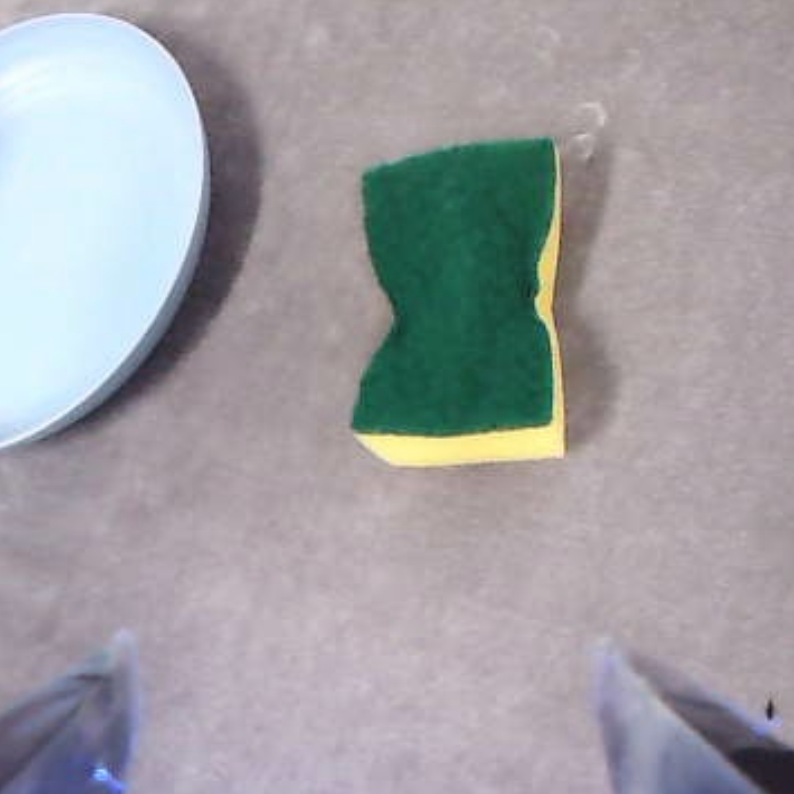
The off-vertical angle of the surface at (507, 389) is 84°.
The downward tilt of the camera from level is 61°.
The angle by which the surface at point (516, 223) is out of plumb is 62°.
